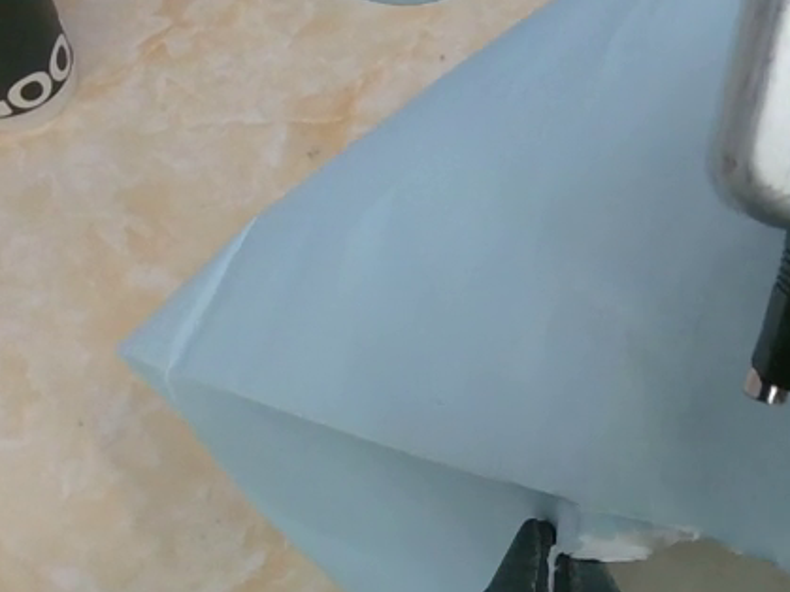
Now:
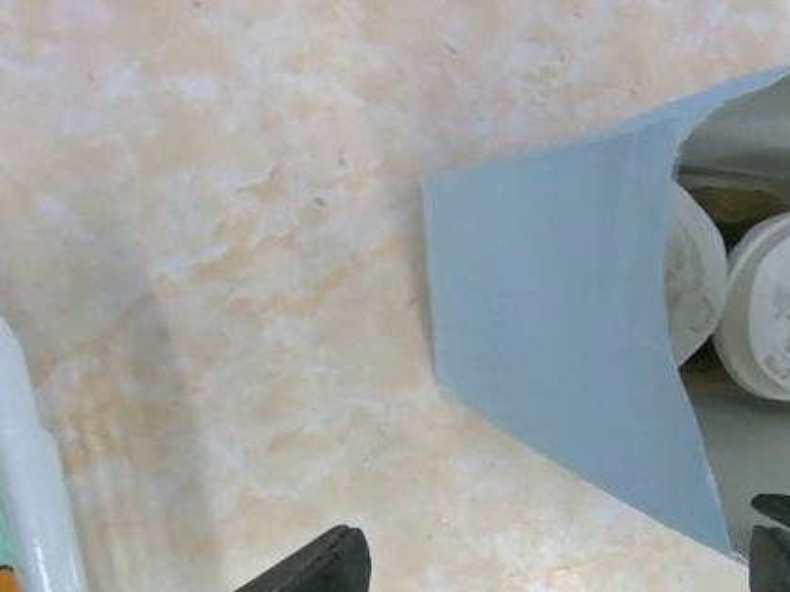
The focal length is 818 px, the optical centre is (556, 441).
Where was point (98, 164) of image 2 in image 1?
[105, 513]
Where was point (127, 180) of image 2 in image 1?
[138, 519]
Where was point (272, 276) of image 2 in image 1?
[320, 571]
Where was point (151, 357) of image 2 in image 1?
out of view
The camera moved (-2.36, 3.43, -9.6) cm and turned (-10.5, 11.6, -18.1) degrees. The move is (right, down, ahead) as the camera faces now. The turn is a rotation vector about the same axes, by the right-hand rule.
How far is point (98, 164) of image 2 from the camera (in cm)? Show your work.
Same point in image 1: (105, 513)
Lens distortion: small
Without the rotation = (105, 513) rotated by (10.5, -11.6, 18.1) degrees = (-125, 166)
Parallax in x = -125 - 98 = -223 px
Pixels from centre = -125 - 556 = -681 px
Depth = (focal length × move right - pixels from centre × move ahead) / parallax = (818 × (-2.36) - (-681) × (-9.6)) / (-223) = (-1930.48 - 6537.6) / (-223) = -8468.08 / (-223) = 38.0 cm
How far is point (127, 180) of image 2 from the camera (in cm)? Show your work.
Same point in image 1: (138, 519)
Lens distortion: small
Without the rotation = (138, 519) rotated by (10.5, -11.6, 18.1) degrees = (-84, 187)
Parallax in x = -84 - 127 = -211 px
Pixels from centre = -84 - 556 = -640 px
Depth = (focal length × move right - pixels from centre × move ahead) / parallax = (818 × (-2.36) - (-640) × (-9.6)) / (-211) = (-1930.48 - 6144) / (-211) = -8074.48 / (-211) = 38.3 cm
